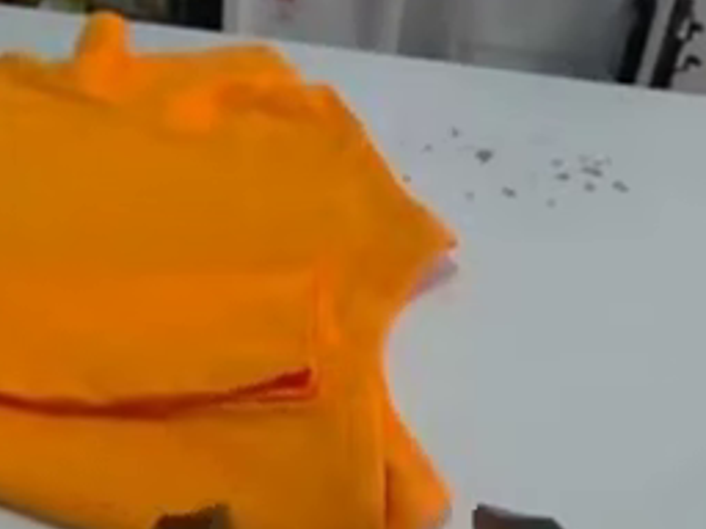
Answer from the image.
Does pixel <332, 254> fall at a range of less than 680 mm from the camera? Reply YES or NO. YES
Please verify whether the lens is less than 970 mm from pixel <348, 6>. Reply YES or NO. NO
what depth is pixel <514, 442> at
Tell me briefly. Maybe 283 mm.
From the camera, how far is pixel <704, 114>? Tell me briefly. Around 572 mm.
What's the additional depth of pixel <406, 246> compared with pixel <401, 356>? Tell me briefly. Around 58 mm deeper.
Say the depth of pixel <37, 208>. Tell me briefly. I'd estimate 374 mm.
